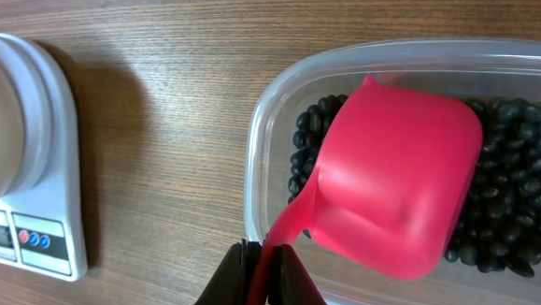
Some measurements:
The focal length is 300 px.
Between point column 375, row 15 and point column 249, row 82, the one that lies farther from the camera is point column 249, row 82.
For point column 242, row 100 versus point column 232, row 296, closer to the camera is point column 232, row 296.
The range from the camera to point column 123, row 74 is 9.8 in.
